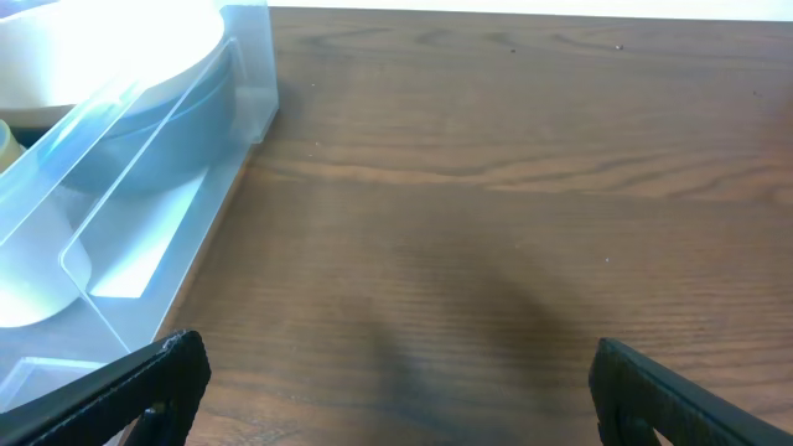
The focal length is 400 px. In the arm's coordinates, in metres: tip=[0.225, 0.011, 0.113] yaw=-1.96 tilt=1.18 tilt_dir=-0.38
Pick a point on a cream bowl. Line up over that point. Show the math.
Cream bowl: at (112, 56)
Where the gripper would land: below the picture
Error right in the picture: about -0.238 m
Error up in the picture: about 0.287 m
Picture right, in the arm's axes = (cos(yaw), sin(yaw)) = (cos(-1.96), sin(-1.96)) = (-0.379, -0.925)
Picture up, in the arm's axes = (-sin(yaw), cos(yaw)) = (0.925, -0.379)
Move = error right * picture right + error up * picture up = -0.238 * (-0.379, -0.925) + 0.287 * (0.925, -0.379) = (0.356, 0.111) m
Goal = tip + move = (0.225, 0.011) + (0.356, 0.111) = (0.581, 0.122) m
Distance to move = sqrt(0.356^2 + 0.111^2) = 0.373 m
Lined up already (within 0.02 m)? 0.373 >= 0.02, so no
